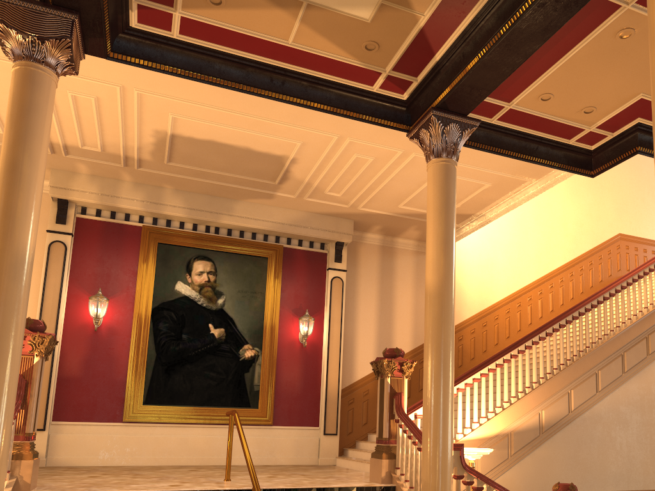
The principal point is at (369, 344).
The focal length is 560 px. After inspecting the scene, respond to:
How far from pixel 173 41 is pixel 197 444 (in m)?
6.36

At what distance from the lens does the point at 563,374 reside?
27.9ft

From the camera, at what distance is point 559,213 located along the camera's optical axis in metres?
14.0

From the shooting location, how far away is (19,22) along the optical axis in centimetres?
485

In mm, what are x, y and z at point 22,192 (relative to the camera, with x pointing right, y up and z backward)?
(-3036, 1314, -4813)

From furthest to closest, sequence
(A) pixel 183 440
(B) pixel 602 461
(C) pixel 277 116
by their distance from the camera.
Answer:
(A) pixel 183 440 → (B) pixel 602 461 → (C) pixel 277 116

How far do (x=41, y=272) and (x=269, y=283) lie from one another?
3816 mm

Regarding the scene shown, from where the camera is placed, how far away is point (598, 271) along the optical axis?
14210 millimetres

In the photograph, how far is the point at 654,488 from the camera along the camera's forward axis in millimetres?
9014

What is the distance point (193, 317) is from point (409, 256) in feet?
15.7

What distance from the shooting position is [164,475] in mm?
7579

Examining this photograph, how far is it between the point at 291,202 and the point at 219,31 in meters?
4.61

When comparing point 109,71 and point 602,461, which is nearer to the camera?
point 109,71

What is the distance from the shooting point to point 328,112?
6565 mm

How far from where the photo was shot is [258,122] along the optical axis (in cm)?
757

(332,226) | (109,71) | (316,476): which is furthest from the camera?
(332,226)

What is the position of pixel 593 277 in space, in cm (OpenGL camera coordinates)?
(561, 171, -1412)

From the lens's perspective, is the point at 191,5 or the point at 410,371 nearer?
the point at 191,5

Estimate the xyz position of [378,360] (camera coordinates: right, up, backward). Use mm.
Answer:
(105, -216, -7351)

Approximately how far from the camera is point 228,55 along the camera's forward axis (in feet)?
19.7

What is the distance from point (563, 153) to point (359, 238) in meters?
4.90

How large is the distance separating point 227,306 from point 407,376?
439cm

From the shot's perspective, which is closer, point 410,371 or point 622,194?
point 410,371
